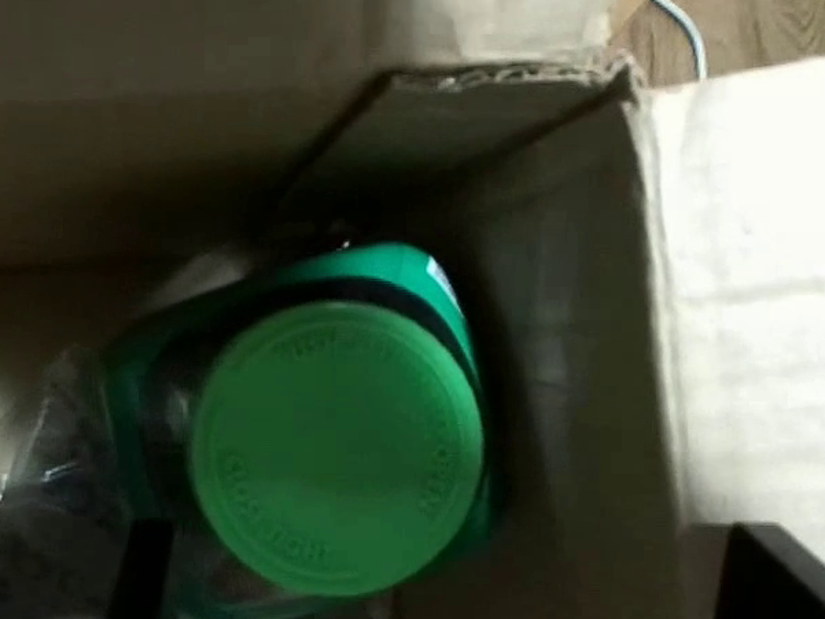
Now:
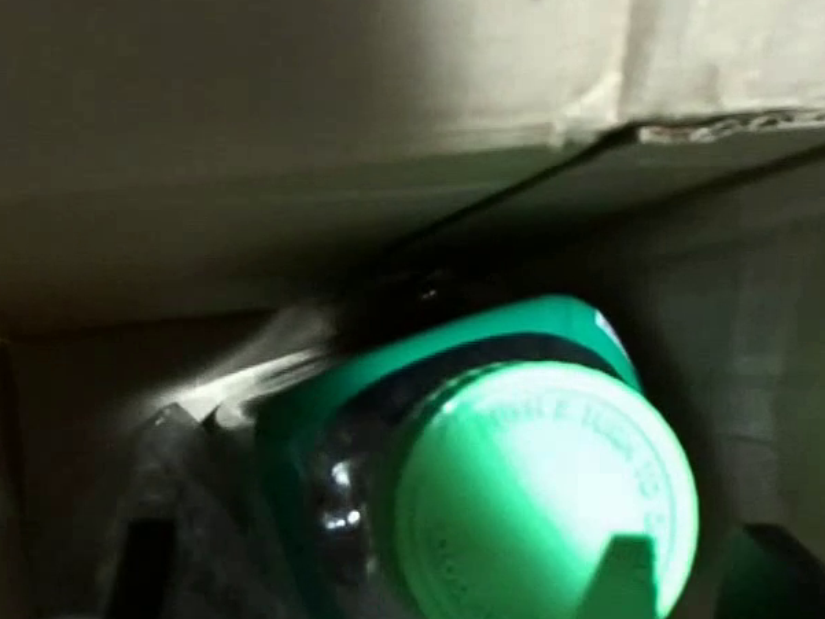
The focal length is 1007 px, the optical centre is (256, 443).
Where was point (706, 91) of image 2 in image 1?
[446, 42]
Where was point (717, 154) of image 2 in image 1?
[490, 105]
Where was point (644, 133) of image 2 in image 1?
[396, 81]
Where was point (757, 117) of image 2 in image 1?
[502, 69]
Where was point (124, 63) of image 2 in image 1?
out of view
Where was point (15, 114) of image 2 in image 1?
out of view
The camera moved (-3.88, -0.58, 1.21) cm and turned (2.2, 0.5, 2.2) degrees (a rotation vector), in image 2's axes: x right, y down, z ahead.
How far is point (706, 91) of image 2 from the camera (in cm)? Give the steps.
Same point in image 1: (446, 42)
Lens distortion: small
Without the rotation = (446, 42) rotated by (-2.2, -0.5, -2.2) degrees = (420, 80)
Parallax in x = 420 - 706 = -286 px
Pixels from centre = 420 - 256 = 164 px
Depth = (focal length × move right - pixels from centre × move ahead) / parallax = (1007 × (-3.88) - 164 × 1.21) / (-286) = (-3907.16 - 198.44) / (-286) = -4105.6 / (-286) = 14.4 cm
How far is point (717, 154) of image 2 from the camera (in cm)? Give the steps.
Same point in image 1: (490, 105)
Lens distortion: small
Without the rotation = (490, 105) rotated by (-2.2, -0.5, -2.2) degrees = (466, 140)
Parallax in x = 466 - 717 = -251 px
Pixels from centre = 466 - 256 = 210 px
Depth = (focal length × move right - pixels from centre × move ahead) / parallax = (1007 × (-3.88) - 210 × 1.21) / (-251) = (-3907.16 - 254.1) / (-251) = -4161.26 / (-251) = 16.6 cm
